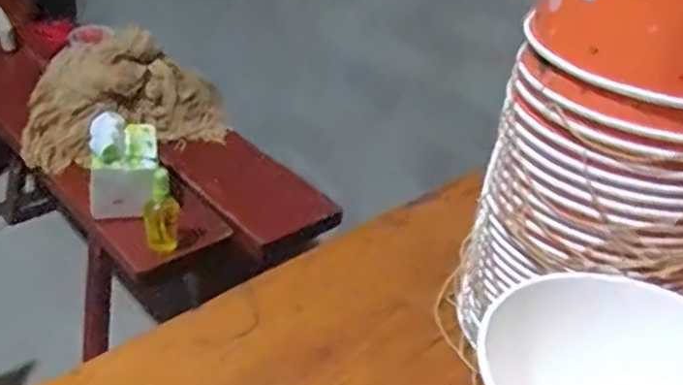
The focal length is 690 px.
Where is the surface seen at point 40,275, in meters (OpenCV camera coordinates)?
(-0.807, 0.223, 1.795)

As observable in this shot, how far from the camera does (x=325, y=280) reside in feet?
1.993

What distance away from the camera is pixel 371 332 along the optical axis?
1.853ft

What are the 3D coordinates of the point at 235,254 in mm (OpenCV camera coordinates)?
(-156, 91, 1004)

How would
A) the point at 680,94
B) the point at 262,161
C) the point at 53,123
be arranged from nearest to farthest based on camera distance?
the point at 680,94 < the point at 53,123 < the point at 262,161

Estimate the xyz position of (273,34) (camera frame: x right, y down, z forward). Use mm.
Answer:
(-132, -307, 1330)

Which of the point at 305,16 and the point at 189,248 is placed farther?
the point at 305,16

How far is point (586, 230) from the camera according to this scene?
0.443 metres

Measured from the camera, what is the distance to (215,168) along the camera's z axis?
1.206 metres

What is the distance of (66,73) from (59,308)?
93.8cm

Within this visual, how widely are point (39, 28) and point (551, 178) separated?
140.8 centimetres

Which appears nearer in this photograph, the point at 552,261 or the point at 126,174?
the point at 552,261

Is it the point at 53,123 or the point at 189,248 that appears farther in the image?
the point at 53,123

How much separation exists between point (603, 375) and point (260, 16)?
1.016 meters

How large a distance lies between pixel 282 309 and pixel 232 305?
42mm

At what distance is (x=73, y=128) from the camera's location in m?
1.101

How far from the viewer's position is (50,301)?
5.998 ft

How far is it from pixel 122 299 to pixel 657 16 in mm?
847

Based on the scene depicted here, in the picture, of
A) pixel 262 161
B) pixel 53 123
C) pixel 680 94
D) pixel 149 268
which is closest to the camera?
pixel 680 94

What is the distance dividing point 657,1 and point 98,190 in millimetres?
779

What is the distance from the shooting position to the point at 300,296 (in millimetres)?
588

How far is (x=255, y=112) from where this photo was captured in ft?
4.684

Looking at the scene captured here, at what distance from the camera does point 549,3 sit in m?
0.433
